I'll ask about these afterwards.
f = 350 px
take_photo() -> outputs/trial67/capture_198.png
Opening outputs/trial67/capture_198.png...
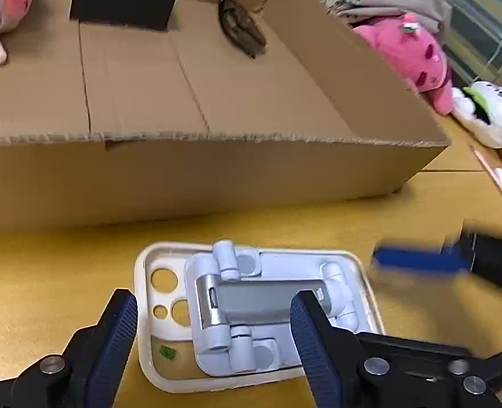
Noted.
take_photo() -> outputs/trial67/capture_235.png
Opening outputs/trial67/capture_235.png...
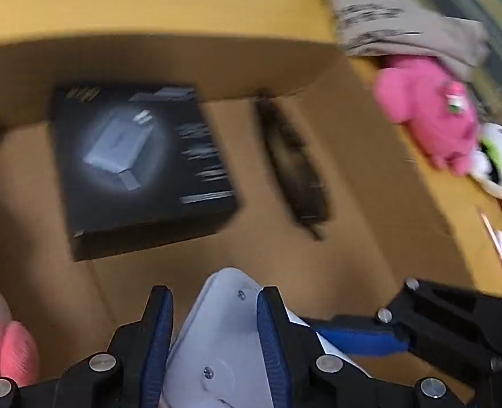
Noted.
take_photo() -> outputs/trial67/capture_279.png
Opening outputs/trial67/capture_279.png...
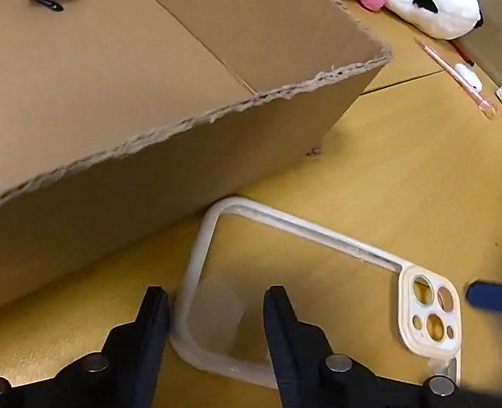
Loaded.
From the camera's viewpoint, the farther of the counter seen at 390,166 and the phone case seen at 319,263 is the counter.
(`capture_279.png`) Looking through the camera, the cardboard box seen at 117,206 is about 0.081 meters away.
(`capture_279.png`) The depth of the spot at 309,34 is 0.158 meters.
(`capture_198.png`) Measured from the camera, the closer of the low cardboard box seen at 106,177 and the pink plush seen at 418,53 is the low cardboard box.
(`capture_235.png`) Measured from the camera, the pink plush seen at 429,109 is 0.448 meters away.
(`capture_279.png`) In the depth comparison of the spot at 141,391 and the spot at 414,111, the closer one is the spot at 141,391.
